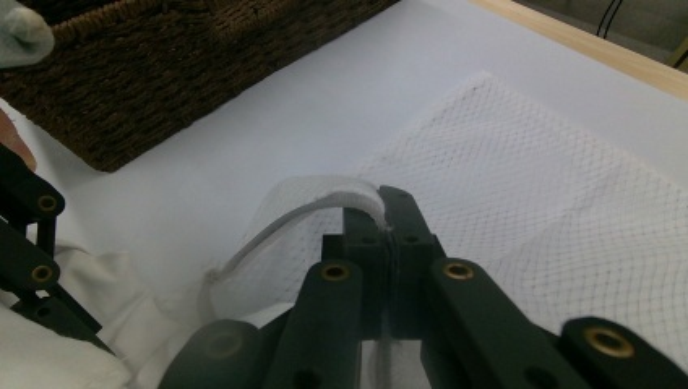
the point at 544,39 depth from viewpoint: 0.335m
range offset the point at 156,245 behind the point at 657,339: 0.070m
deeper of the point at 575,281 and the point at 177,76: the point at 177,76
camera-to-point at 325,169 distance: 0.288m
